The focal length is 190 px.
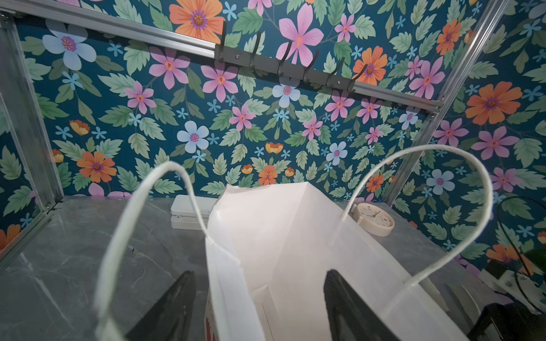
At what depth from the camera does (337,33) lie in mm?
524

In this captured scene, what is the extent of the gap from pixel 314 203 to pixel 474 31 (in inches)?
33.01

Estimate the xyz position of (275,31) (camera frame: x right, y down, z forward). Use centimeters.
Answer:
(3.3, -33.8, 48.8)

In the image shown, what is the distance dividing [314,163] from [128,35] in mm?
611

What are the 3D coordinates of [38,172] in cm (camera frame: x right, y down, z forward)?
(-54.9, -0.2, 46.6)

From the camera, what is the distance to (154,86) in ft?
1.563

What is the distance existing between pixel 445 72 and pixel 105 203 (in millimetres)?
1138

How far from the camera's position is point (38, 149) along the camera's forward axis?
451 mm

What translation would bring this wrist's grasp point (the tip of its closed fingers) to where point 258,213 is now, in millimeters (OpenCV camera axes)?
(-5, 0, 158)

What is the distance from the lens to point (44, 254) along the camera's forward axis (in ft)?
1.205

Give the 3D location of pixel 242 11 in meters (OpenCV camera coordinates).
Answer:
(-0.046, -0.359, 0.453)

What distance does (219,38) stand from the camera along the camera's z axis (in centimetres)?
46.7

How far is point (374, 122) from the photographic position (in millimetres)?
693

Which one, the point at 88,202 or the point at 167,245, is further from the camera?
the point at 88,202

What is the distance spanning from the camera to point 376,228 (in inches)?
24.52

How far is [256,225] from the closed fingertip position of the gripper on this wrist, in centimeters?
16.6

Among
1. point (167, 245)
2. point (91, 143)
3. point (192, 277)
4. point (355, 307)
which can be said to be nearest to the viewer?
point (355, 307)

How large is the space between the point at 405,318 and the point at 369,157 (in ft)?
2.280

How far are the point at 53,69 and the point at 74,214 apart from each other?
1.014ft

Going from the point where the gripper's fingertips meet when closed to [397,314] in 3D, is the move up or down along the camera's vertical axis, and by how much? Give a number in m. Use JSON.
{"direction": "down", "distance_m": 0.066}

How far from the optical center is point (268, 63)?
48.3 cm

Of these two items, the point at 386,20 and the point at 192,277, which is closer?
the point at 192,277

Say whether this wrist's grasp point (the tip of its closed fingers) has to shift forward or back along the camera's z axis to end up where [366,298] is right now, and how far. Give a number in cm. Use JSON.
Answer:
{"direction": "forward", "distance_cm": 9.8}

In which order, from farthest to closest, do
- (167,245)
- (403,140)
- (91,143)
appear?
1. (403,140)
2. (91,143)
3. (167,245)

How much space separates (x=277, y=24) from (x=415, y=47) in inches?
17.87

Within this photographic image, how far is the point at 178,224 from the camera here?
0.481m

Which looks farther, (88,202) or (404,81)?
(404,81)
